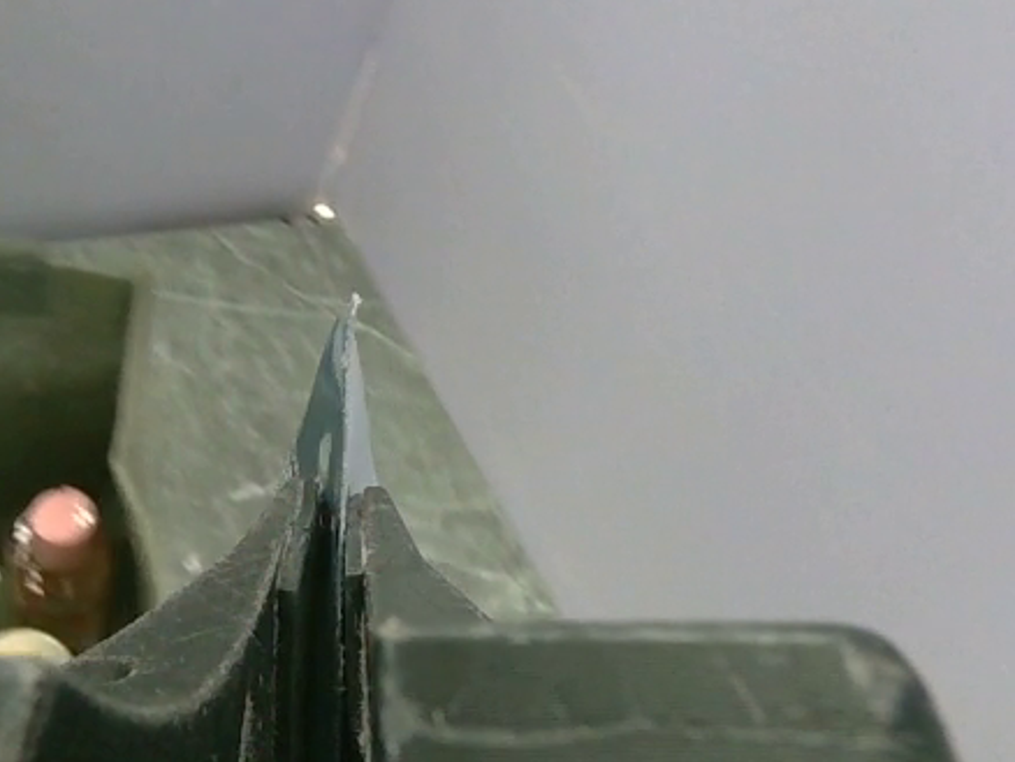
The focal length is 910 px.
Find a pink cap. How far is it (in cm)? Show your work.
Position in the image: (61, 517)
Edges: (56, 490), (71, 565)
Size in pixels = √((71 − 56)² + (565 − 490)²) = 76 px
True size ≈ 3.8 cm
Distance = focal length × true size ÷ size in pixels = 910 × 3.8 ÷ 76 = 45.5 cm
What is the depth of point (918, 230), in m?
0.452
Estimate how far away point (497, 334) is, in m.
0.761
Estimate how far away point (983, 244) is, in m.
0.428
